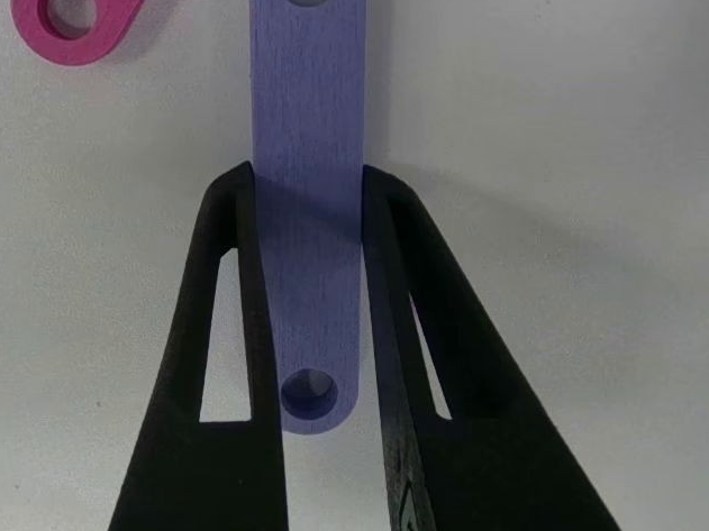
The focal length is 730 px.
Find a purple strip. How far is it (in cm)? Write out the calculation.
Pixel: (308, 91)
Endpoints: (255, 174), (362, 174)
Span in pixels = 362 − 255 = 107 px
Actual span ≈ 1.6 cm
Depth = focal length × actual span ÷ span in pixels = 730 × 1.6 ÷ 107 = 10.9 cm
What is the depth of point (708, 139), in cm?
12.0
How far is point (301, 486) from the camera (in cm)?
13.9
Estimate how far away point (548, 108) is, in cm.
11.9
